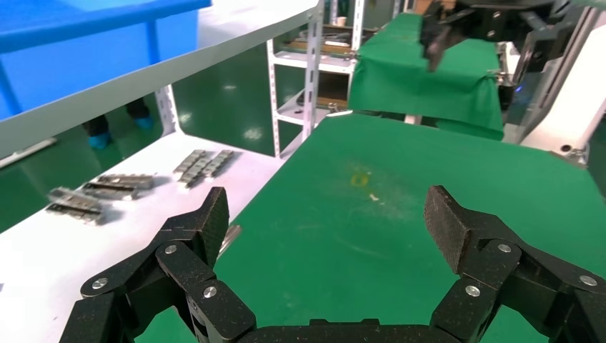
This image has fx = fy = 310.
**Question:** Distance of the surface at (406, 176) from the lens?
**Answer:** 674 millimeters

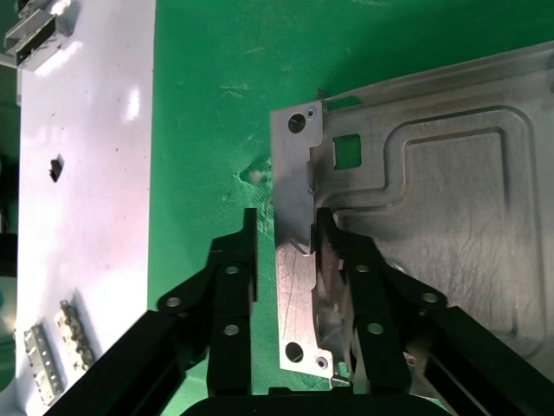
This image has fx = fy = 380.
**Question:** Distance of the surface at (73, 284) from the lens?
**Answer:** 485 millimeters

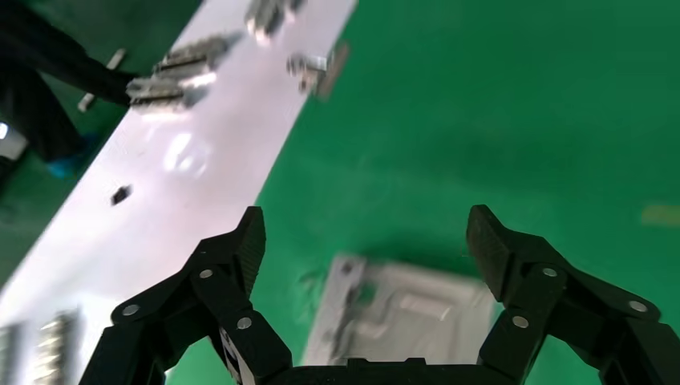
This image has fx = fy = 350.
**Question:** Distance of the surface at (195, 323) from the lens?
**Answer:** 106 millimeters

